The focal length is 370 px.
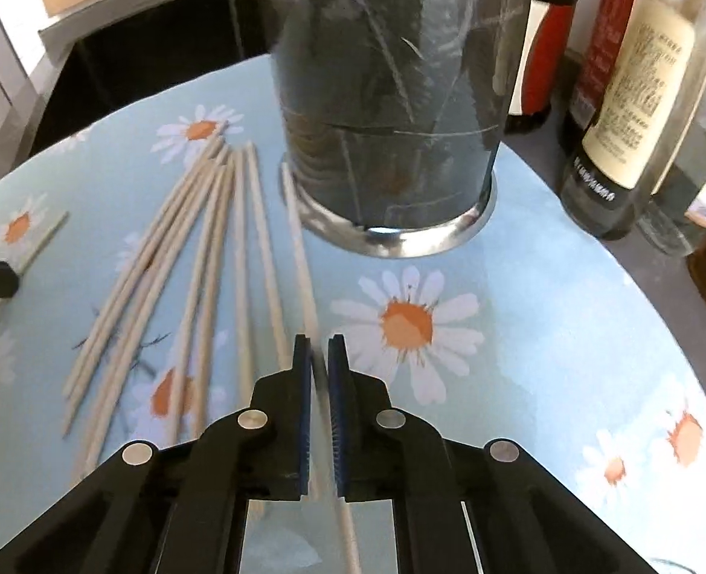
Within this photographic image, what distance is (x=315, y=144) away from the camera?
0.137 m

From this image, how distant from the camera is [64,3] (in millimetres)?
361

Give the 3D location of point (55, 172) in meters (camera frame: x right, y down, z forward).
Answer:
(-0.225, -0.084, 0.206)

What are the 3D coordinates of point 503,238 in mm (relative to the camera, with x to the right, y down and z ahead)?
(75, -22, 173)

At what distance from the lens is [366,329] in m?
0.151

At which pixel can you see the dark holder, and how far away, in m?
(391,65), 0.095 m

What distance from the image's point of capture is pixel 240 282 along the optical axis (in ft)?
0.525

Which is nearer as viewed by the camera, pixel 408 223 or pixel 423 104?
pixel 423 104

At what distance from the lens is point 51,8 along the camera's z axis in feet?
1.153

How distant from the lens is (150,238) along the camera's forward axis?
175 mm

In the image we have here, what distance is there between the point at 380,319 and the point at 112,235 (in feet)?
0.500

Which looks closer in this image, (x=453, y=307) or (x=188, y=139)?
(x=453, y=307)

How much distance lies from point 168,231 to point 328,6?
139 millimetres

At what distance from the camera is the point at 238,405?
0.439 ft

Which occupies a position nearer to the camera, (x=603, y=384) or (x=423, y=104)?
(x=423, y=104)

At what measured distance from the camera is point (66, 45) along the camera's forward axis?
1.297 feet

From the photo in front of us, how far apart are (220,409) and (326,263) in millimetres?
78

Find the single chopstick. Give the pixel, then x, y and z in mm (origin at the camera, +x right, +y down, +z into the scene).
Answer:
(47, 234), at (-193, -29, 176)

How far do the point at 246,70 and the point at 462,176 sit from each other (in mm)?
220
